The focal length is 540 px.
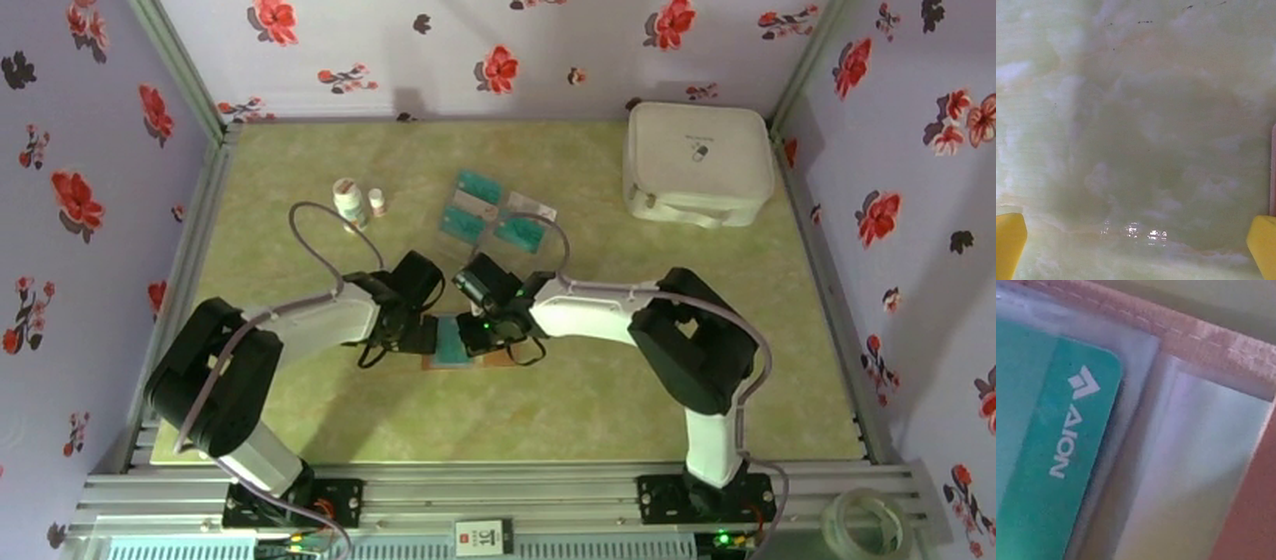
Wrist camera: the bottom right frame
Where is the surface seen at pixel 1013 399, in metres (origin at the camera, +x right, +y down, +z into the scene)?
(-0.020, -0.003, 0.087)

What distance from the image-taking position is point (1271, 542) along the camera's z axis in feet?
0.290

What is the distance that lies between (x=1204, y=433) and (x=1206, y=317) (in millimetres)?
19

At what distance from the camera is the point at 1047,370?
0.284 ft

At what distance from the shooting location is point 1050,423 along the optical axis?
8.8cm

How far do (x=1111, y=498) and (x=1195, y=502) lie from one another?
0.046ft

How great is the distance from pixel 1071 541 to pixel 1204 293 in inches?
1.88

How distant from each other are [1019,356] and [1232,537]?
4.5cm

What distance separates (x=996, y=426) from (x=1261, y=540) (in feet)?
0.150

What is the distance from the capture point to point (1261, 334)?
0.089 metres

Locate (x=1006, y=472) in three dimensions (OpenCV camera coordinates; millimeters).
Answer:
(-22, 9, 89)

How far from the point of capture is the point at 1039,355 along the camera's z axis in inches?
3.39

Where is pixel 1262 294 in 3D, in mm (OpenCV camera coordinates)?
(20, -20, 88)

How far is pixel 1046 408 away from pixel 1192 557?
34 millimetres

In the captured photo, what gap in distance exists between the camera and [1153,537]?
9.2 cm

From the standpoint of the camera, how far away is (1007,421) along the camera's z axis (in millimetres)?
88

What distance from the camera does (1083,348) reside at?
0.086 metres

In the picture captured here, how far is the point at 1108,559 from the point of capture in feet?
0.309
